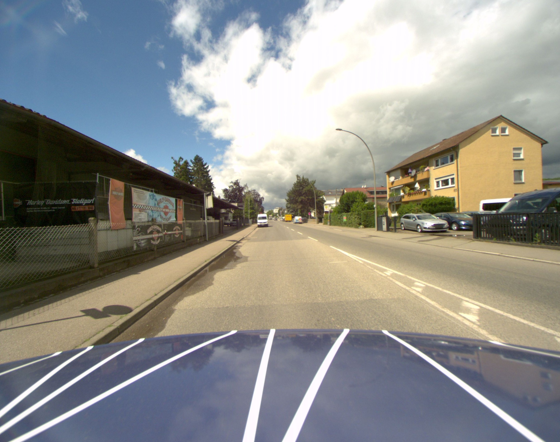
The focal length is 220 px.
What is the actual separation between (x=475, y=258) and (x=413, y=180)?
28.9 meters

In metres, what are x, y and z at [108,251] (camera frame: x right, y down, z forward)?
(-5.90, 1.07, 7.30)

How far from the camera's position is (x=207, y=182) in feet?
229

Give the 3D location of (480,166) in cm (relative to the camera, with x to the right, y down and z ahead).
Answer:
(2301, -630, 2591)

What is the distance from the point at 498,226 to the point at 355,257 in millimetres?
7610

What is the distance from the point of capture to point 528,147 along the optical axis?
26.3m

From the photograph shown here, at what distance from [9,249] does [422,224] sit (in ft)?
71.2

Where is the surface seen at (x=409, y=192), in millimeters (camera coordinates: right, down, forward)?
(19705, -4275, 34003)

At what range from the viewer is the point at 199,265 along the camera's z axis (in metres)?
7.85

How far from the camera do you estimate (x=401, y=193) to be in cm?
3727

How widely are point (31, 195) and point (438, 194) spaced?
3639cm

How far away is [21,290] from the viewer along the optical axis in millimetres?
4495

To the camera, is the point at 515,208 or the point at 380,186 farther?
the point at 380,186

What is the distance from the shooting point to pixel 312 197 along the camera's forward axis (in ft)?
179

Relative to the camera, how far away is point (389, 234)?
17.9 metres

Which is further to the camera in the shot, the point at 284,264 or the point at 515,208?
the point at 515,208

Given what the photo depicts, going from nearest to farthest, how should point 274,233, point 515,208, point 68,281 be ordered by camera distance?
point 68,281 < point 515,208 < point 274,233

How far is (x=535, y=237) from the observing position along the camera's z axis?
29.3ft

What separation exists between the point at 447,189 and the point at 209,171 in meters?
61.6

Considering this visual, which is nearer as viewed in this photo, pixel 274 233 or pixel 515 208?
pixel 515 208

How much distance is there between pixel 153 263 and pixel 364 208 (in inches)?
914

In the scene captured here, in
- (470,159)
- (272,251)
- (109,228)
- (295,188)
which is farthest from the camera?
(295,188)

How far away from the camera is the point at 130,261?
7.62m
